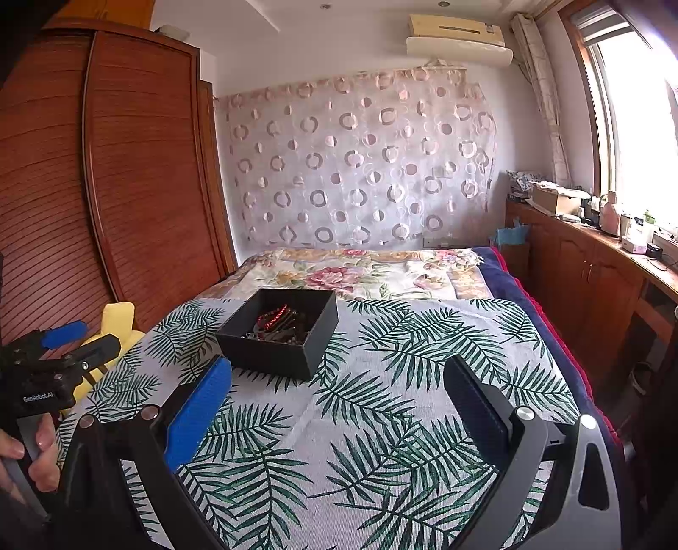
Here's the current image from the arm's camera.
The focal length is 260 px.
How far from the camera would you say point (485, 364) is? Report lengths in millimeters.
About 275 mm from the camera.
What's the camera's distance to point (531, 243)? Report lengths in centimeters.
The depth is 145.8 cm.
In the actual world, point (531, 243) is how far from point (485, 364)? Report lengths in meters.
Straight line: 1.724 m.
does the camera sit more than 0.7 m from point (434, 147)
Yes
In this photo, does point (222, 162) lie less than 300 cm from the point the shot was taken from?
Yes
